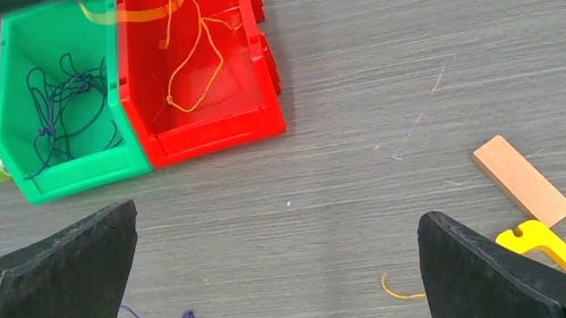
Can you estimate how wide the small wooden block actually is? Answer in cm.
about 2.8 cm
Which is the closer of the two, the small wooden block or the red bin?
the small wooden block
I'd like to know the distance between the small wooden block at 506,167 and the red bin at 229,94. Answer in cm.
about 24.8 cm
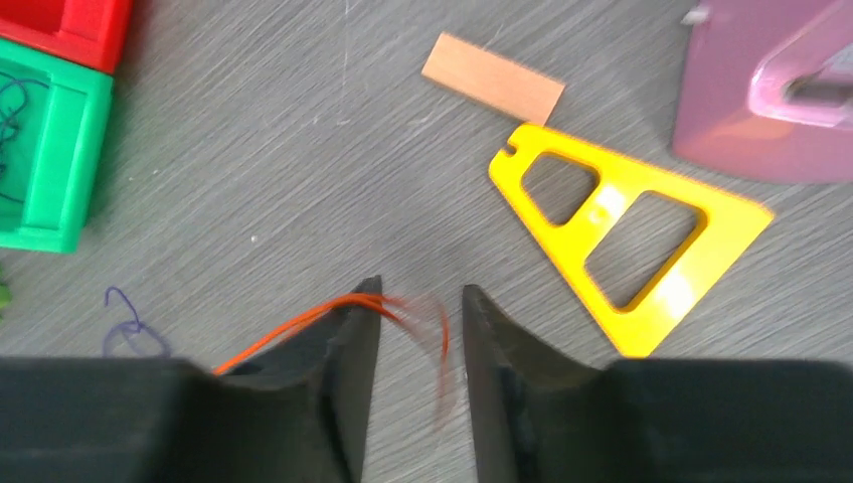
Can you estimate how wide the wooden block actually is? Answer in cm.
about 2.5 cm
I'd like to know the distance between the wooden block at 484,75 and the red plastic bin at 75,29. Answer in cm.
about 25.1 cm
